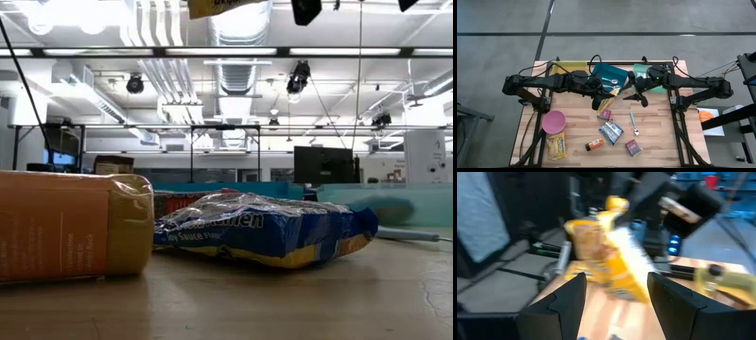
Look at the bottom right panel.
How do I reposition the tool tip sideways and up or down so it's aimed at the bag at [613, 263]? left 0.4 cm / up 0.4 cm
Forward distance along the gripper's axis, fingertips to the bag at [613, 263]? 2.4 cm
